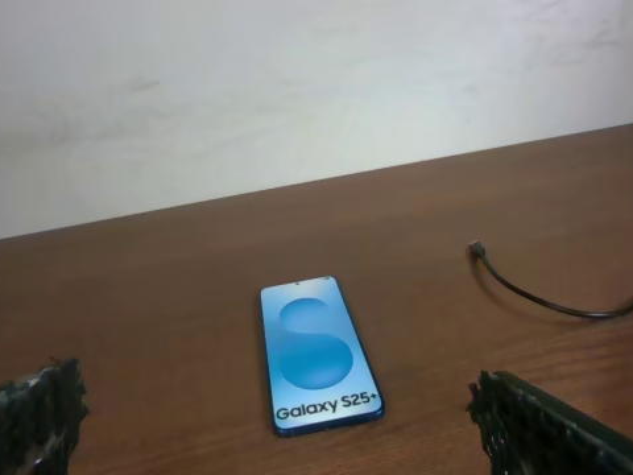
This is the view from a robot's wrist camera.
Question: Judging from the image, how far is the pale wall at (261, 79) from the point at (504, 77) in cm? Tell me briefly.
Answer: Close to 35.4 cm.

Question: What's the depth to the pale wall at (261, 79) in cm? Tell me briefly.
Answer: 55.5 cm from the camera.

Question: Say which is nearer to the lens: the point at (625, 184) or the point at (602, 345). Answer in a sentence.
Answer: The nearer one is the point at (602, 345).

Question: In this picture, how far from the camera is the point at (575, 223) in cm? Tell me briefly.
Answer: 47.7 cm.

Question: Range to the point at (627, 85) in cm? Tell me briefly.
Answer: Roughly 69.3 cm.

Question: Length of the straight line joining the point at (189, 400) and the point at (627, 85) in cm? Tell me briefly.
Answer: ~77.8 cm

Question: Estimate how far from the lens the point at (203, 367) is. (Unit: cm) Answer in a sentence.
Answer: It's about 33.5 cm away.

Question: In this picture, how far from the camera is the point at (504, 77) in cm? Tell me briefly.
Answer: Estimated at 63.7 cm.

